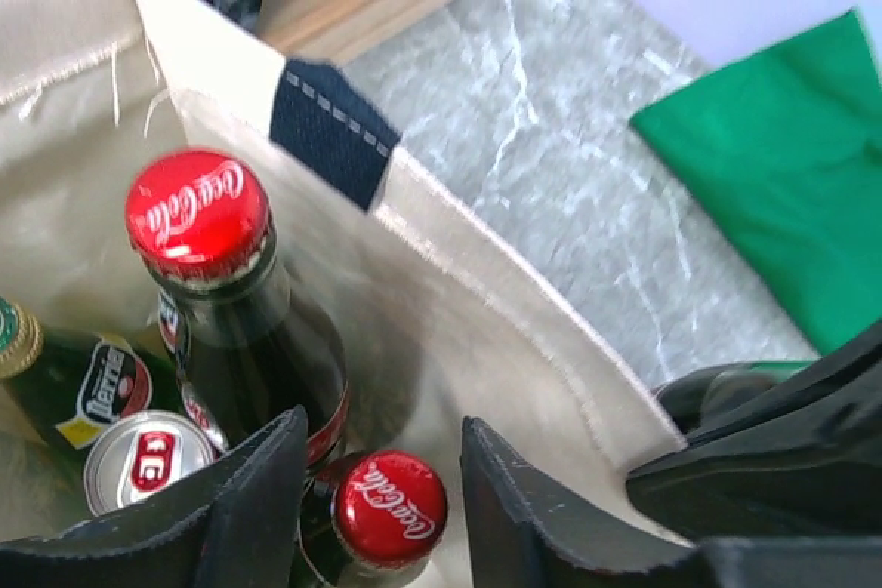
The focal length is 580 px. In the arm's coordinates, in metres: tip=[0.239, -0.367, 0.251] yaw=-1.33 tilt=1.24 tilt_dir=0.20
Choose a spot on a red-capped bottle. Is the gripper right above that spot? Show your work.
Red-capped bottle: pixel (258, 348)
Going straight down, the gripper lands at: (347, 516)
Gap right in the picture ≈ -0.035 m
Gap up in the picture ≈ 0.021 m
Picture right, in the arm's axes = (cos(yaw), sin(yaw)) = (cos(-1.33), sin(-1.33)) = (0.238, -0.971)
Picture up, in the arm's axes = (-sin(yaw), cos(yaw)) = (0.971, 0.238)
Move = gap right × picture right + gap up × picture up = -0.035 × (0.238, -0.971) + 0.021 × (0.971, 0.238) = (0.012, 0.039) m
Target = tip + move = (0.239, -0.367) + (0.012, 0.039) = (0.251, -0.328) m
Length of the move = √(0.012² + 0.039²) = 0.041 m
Lined up (within 0.02 m)? 0.041 ≥ 0.02, so no
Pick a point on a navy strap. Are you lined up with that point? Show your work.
Navy strap: pixel (335, 132)
Going straight down, the gripper lands at: (347, 516)
Gap right in the picture ≈ -0.018 m
Gap up in the picture ≈ 0.078 m
Picture right, in the arm's axes = (cos(yaw), sin(yaw)) = (cos(-1.33), sin(-1.33)) = (0.238, -0.971)
Picture up, in the arm's axes = (-sin(yaw), cos(yaw)) = (0.971, 0.238)
Move = gap right × picture right + gap up × picture up = -0.018 × (0.238, -0.971) + 0.078 × (0.971, 0.238) = (0.071, 0.036) m
Target = tip + move = (0.239, -0.367) + (0.071, 0.036) = (0.310, -0.331) m
Length of the move = √(0.071² + 0.036²) = 0.080 m
Lined up (within 0.02 m)? 0.080 ≥ 0.02, so no
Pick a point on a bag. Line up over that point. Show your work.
Bag: pixel (61, 95)
Going straight down, the gripper lands at: (347, 516)
Gap right in the picture ≈ -0.103 m
Gap up in the picture ≈ 0.100 m
Picture right, in the arm's axes = (cos(yaw), sin(yaw)) = (cos(-1.33), sin(-1.33)) = (0.238, -0.971)
Picture up, in the arm's axes = (-sin(yaw), cos(yaw)) = (0.971, 0.238)
Move = gap right × picture right + gap up × picture up = -0.103 × (0.238, -0.971) + 0.100 × (0.971, 0.238) = (0.073, 0.124) m
Target = tip + move = (0.239, -0.367) + (0.073, 0.124) = (0.312, -0.243) m
Length of the move = √(0.073² + 0.124²) = 0.144 m
Lined up before moving (within 0.02 m)? 0.144 ≥ 0.02, so no
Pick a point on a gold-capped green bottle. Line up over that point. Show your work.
Gold-capped green bottle: pixel (74, 381)
Going straight down, the gripper lands at: (347, 516)
Gap right in the picture ≈ -0.120 m
Gap up in the picture ≈ 0.037 m
Picture right, in the arm's axes = (cos(yaw), sin(yaw)) = (cos(-1.33), sin(-1.33)) = (0.238, -0.971)
Picture up, in the arm's axes = (-sin(yaw), cos(yaw)) = (0.971, 0.238)
Move = gap right × picture right + gap up × picture up = -0.120 × (0.238, -0.971) + 0.037 × (0.971, 0.238) = (0.007, 0.125) m
Target = tip + move = (0.239, -0.367) + (0.007, 0.125) = (0.246, -0.242) m
Length of the move = √(0.007² + 0.125²) = 0.125 m
Lined up before moving (within 0.02 m)? 0.125 ≥ 0.02, so no
